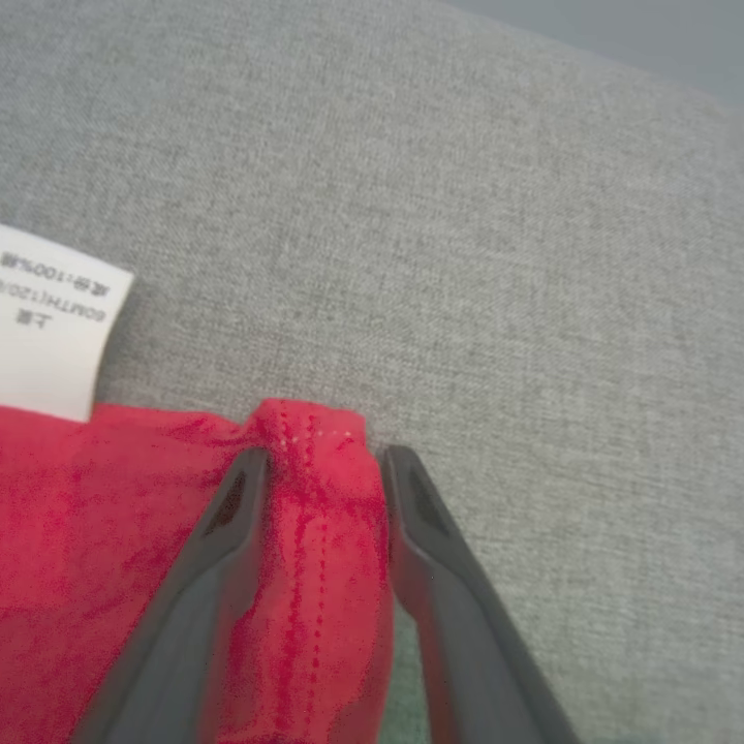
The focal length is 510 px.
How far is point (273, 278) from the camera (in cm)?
10.6
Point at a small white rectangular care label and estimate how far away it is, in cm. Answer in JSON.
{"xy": [38, 301], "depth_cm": 8.3}
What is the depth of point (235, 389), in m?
0.098
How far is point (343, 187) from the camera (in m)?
0.116
